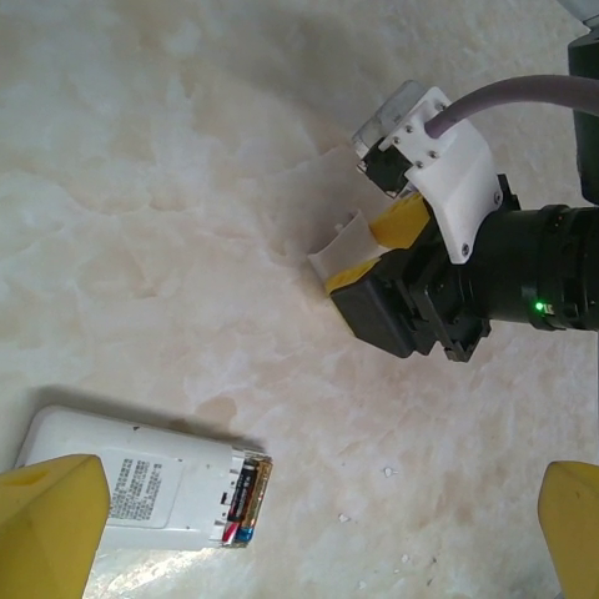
Question: What two moves in the plane perpendicular to the gripper's axis would put the TCP in line with the batteries located at <248, 491>? Report lengths in meters.
Answer: left by 0.040 metres, down by 0.135 metres

Question: What's the camera's distance to the batteries located at <248, 491>? Report lengths in meters.
Answer: 0.264 metres

